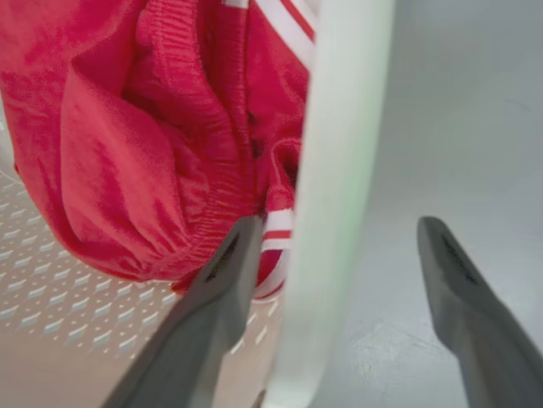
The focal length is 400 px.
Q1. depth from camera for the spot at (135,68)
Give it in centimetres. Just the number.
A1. 17.7

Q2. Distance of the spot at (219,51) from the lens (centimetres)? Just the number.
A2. 17.9

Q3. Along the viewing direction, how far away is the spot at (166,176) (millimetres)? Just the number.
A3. 157

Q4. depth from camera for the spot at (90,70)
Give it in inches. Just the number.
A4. 6.5

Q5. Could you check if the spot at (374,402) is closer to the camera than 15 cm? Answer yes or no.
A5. no

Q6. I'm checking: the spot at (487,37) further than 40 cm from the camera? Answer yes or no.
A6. no

